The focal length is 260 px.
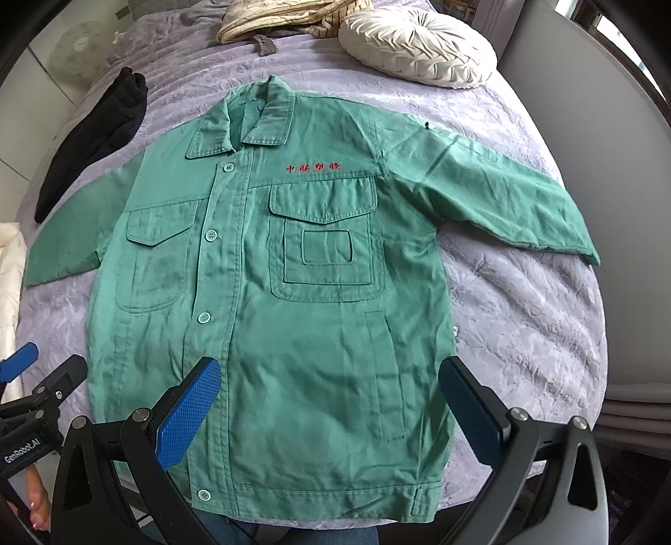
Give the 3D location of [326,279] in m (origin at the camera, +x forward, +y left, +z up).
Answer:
(0.296, 0.006, 0.006)

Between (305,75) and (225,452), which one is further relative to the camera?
(305,75)

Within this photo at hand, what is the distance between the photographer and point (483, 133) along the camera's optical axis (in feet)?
1.09

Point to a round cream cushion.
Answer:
(414, 45)

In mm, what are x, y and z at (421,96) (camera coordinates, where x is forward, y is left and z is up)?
(359, -164, 348)

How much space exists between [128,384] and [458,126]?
648mm

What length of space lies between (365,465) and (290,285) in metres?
0.22

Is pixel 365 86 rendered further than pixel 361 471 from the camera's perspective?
Yes

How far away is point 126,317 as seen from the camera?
0.28 meters

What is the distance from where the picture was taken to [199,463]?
0.21 meters

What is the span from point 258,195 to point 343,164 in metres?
0.12

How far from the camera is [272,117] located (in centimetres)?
32.6

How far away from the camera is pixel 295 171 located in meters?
0.31

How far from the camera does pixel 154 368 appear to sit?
26.4 centimetres

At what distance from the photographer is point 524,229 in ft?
0.97

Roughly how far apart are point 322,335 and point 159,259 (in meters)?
0.26

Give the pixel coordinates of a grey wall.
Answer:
(607, 167)

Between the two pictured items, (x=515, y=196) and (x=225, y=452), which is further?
(x=515, y=196)

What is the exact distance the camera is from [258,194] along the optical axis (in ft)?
1.01
